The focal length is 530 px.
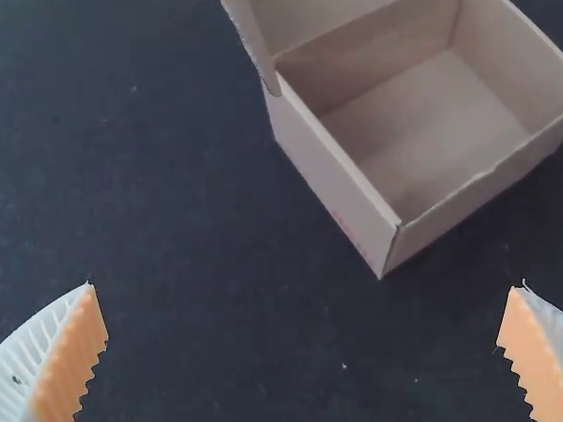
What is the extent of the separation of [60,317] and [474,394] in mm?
269

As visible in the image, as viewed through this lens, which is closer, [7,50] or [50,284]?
[50,284]

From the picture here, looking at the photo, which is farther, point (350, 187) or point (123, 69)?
point (123, 69)

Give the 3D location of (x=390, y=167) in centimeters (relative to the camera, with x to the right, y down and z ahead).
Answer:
(7.4, -3.0, 35.7)

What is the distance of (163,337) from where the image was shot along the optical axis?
0.326 meters

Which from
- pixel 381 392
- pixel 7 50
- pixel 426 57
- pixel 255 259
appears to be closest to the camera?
pixel 381 392

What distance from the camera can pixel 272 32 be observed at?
0.942 feet

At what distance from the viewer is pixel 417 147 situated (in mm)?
362

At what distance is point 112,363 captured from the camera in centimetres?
32.1

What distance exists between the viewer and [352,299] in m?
0.326

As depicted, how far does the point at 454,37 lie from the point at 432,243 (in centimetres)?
17.0

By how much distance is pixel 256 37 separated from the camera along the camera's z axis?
0.702 feet

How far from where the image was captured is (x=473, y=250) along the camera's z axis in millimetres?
332

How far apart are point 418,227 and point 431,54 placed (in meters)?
0.187

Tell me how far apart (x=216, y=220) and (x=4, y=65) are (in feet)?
0.966

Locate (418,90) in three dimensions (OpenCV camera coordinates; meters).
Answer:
(0.103, -0.092, 0.381)

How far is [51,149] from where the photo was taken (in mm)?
390

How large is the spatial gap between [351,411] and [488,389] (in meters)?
0.089

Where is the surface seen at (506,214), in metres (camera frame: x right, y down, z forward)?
(0.155, 0.003, 0.339)

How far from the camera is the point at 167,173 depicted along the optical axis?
1.219 ft

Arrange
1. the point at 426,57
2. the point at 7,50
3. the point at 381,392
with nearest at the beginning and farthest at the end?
the point at 381,392
the point at 426,57
the point at 7,50

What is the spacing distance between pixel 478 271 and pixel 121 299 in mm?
238

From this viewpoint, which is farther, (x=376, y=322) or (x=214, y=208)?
(x=214, y=208)
